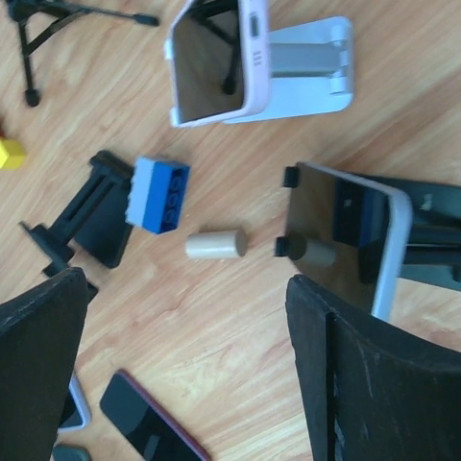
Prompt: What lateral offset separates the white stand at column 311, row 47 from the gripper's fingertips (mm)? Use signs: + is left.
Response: -79

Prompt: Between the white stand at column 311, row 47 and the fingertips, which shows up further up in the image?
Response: the white stand at column 311, row 47

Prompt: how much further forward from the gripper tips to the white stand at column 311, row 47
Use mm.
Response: 186

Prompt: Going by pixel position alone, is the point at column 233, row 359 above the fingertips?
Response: no

